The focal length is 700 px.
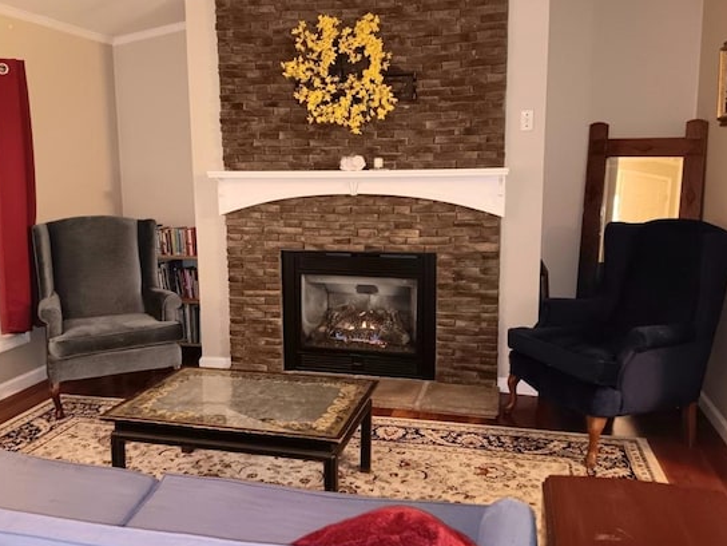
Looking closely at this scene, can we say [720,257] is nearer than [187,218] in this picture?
Yes

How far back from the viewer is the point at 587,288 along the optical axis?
4.57 m

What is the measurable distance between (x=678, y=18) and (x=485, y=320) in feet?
7.42

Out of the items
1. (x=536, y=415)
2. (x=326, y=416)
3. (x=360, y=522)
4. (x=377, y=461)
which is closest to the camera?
(x=360, y=522)

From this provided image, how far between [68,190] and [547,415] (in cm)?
327

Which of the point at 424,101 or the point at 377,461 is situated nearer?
the point at 377,461

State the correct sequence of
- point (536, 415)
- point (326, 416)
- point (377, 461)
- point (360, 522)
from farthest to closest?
point (536, 415) → point (377, 461) → point (326, 416) → point (360, 522)

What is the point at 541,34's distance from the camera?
3865 mm

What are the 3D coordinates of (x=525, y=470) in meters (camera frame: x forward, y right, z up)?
(3.10, 0.71, -0.87)

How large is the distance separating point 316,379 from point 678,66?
123 inches

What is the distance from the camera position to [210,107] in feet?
14.4

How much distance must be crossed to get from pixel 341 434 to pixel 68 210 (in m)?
2.92

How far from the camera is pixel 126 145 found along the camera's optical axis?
5.05 metres

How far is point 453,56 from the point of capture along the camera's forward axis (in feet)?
13.0

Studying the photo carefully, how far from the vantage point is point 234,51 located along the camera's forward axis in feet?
14.0

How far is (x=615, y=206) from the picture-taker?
4567mm

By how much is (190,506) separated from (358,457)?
1.37m

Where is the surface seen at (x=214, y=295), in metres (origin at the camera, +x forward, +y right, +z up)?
(4.59, -0.98, -0.14)

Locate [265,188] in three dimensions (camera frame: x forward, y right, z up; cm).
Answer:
(432, -61, 52)

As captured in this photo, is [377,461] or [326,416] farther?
[377,461]

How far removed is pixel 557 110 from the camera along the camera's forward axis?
473 cm

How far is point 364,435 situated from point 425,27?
2315mm

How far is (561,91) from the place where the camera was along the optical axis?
4702mm
